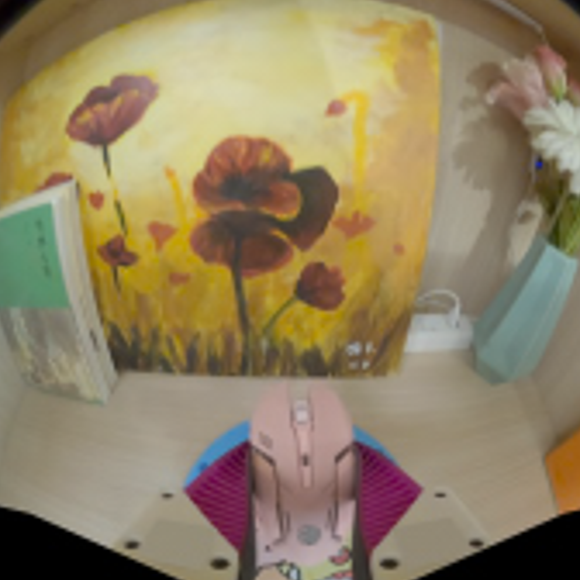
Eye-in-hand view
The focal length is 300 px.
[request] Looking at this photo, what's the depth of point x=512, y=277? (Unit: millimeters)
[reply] 276 millimeters
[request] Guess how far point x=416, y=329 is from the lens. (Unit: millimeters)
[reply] 356 millimeters
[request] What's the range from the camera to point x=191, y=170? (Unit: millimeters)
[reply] 230 millimeters
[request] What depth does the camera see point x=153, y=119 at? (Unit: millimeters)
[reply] 207 millimeters
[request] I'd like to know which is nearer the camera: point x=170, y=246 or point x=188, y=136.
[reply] point x=188, y=136
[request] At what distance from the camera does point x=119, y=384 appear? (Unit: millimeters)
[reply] 314 millimeters
